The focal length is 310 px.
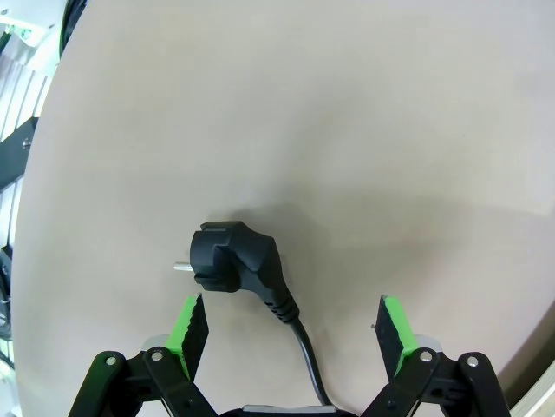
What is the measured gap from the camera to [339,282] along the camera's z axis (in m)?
0.177

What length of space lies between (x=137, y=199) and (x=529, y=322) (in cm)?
29.1

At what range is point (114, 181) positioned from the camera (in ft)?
0.560

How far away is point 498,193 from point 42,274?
0.324 meters

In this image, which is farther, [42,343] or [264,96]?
[42,343]

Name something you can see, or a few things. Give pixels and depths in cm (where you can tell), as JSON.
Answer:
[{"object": "table", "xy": [348, 131], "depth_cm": 15.7}, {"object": "cable", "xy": [305, 347]}]

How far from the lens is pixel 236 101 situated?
0.514 ft

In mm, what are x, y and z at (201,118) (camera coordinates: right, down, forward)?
(-41, -52, 160)

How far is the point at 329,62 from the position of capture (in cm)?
14.9

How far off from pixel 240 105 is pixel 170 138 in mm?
43

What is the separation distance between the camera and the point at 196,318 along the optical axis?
12.6cm

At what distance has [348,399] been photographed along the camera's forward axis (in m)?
0.198

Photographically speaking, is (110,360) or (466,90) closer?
(110,360)

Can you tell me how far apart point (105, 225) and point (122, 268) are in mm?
30

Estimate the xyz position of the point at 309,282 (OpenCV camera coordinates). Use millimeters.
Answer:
(18, 38, 178)

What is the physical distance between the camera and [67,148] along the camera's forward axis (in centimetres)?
16.7

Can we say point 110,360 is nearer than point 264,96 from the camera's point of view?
Yes

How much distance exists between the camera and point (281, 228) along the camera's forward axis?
17.1 cm
